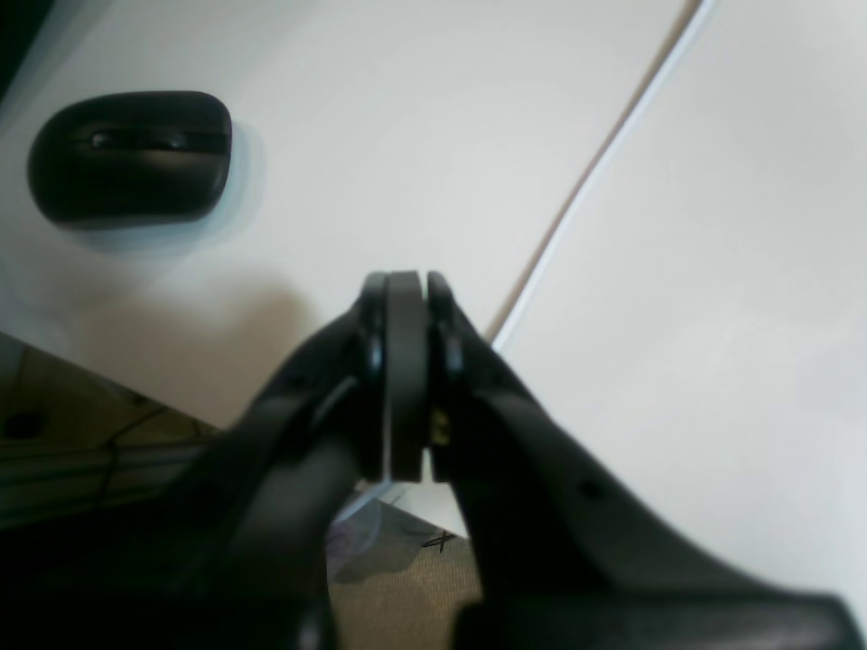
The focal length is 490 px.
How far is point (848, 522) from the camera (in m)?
0.14
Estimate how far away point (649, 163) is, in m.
0.17
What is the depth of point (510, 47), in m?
0.20
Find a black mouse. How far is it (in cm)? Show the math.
Position in the image: (128, 163)
Endpoints: (125, 94), (135, 224)
Size in the image = sqrt((135 - 125)^2 + (224 - 94)^2) = 130 px
Real size: about 6.1 cm
Depth = focal length * real size / size in the image = 490 * 6.1 / 130 = 23.0 cm
